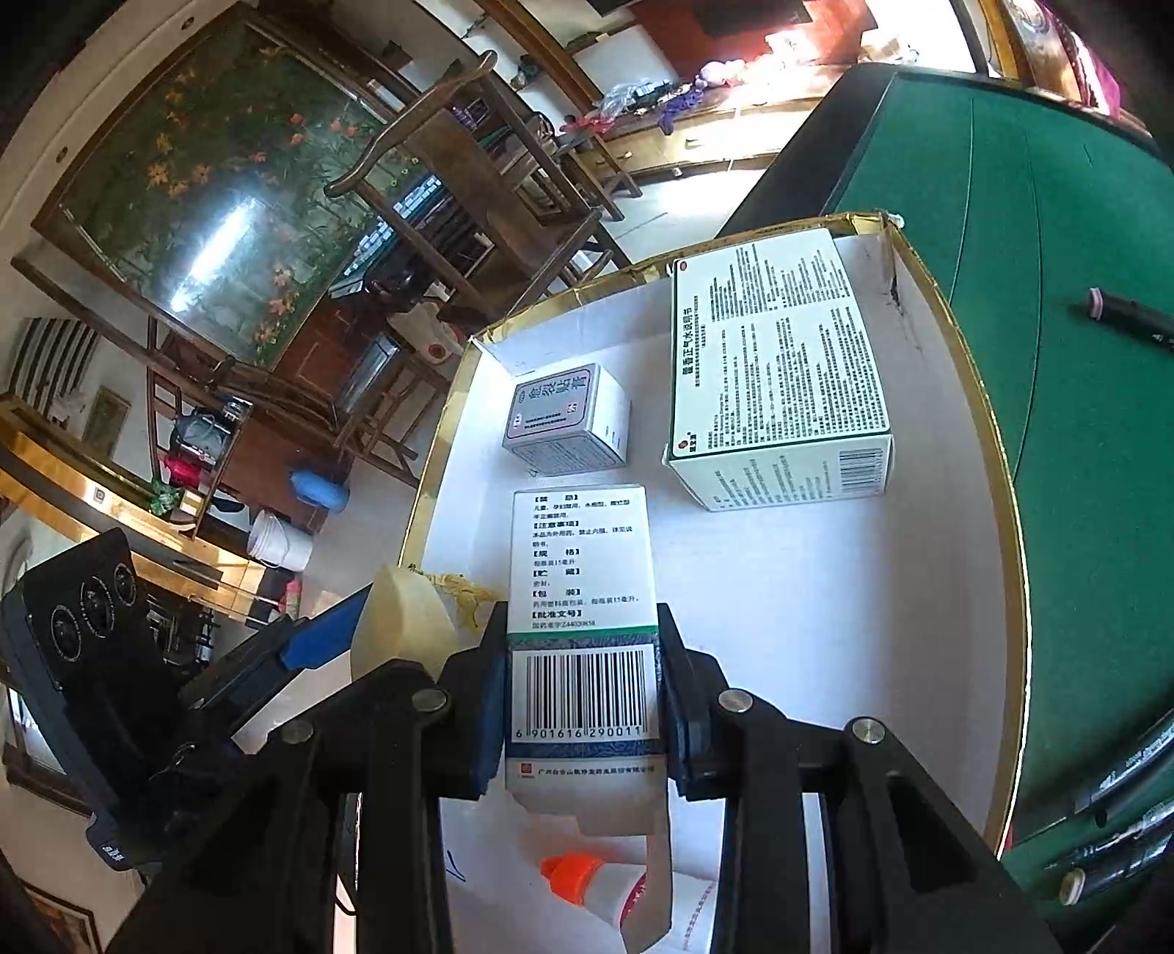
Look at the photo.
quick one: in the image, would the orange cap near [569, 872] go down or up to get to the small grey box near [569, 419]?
up
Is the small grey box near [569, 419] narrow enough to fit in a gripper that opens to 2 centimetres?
No.
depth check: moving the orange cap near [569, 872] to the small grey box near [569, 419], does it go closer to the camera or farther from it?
farther
